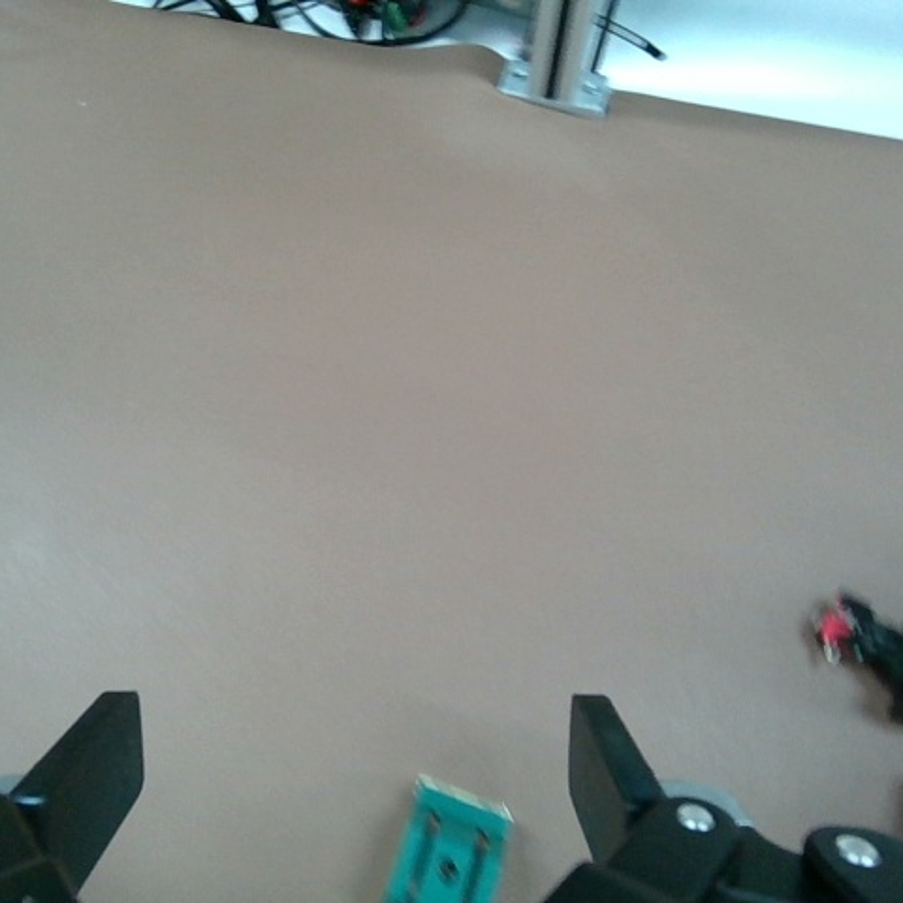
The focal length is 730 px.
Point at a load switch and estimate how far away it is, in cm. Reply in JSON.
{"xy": [452, 851], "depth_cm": 29.7}
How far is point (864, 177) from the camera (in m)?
0.520
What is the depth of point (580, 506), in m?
0.413
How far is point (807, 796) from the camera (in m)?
0.345
